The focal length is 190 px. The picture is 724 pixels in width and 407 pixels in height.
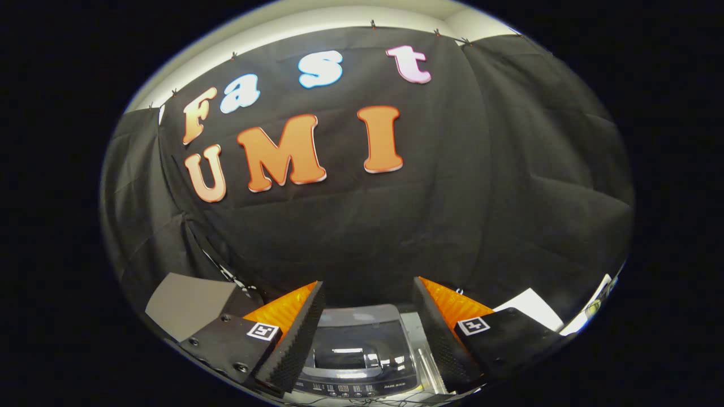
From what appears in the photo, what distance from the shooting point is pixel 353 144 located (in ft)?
2.276

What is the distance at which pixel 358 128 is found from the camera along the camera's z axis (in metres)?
0.669

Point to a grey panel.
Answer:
(186, 302)

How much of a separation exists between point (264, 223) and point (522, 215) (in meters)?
1.305

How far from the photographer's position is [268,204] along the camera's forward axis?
0.783m

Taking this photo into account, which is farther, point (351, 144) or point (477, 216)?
point (477, 216)

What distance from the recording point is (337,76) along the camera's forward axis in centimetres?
56.6

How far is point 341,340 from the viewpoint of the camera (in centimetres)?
39.4

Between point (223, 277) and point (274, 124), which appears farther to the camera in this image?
point (223, 277)

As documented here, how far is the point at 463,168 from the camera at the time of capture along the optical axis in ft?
2.399

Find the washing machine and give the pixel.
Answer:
(359, 356)

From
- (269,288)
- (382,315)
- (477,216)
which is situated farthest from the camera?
(269,288)

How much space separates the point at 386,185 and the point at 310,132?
1.330ft

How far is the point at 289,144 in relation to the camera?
2.223 feet

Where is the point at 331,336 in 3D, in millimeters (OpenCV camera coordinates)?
(-97, 406, 403)

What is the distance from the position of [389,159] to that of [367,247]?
47.3 cm

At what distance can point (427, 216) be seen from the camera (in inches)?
32.51

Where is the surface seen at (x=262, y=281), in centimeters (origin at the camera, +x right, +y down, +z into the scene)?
(-71.0, 54.9, 103.8)

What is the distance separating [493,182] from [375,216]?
23.54 inches
